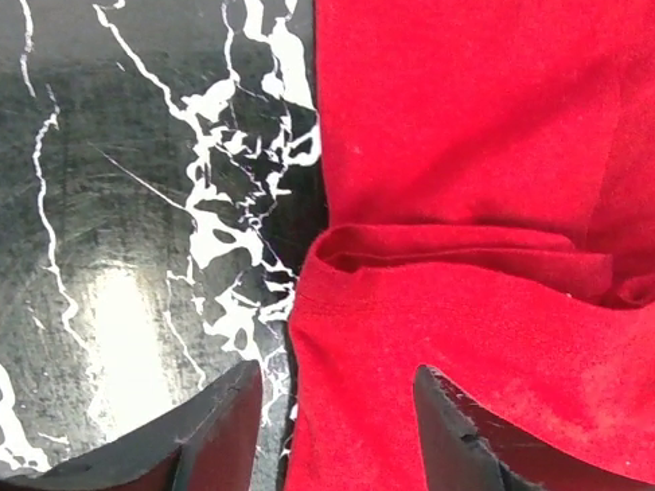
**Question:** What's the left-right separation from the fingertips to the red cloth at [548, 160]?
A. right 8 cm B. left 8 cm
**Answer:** A

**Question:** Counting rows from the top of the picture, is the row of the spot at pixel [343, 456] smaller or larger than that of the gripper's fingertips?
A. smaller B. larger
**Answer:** B

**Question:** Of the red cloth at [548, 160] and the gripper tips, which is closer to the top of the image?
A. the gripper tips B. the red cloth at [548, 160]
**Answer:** B

